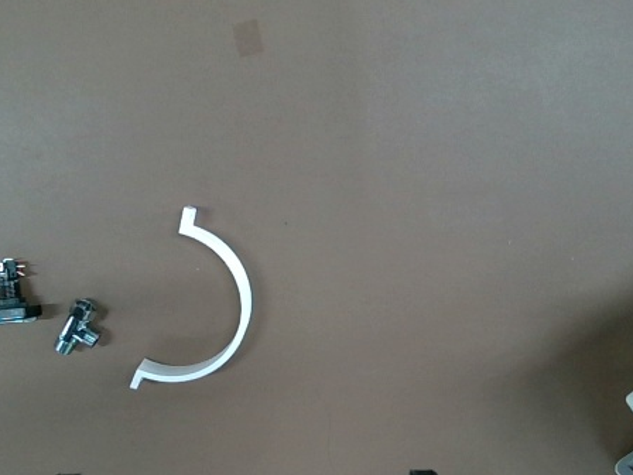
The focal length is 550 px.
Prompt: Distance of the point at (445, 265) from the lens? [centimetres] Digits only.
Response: 54.9

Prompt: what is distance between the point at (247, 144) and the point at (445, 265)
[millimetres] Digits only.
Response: 227

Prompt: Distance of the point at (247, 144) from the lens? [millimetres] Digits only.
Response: 536

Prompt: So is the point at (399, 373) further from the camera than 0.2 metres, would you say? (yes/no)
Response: Yes

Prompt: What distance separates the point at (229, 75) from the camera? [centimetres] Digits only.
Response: 52.7

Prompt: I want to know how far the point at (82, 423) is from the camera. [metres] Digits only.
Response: 0.573

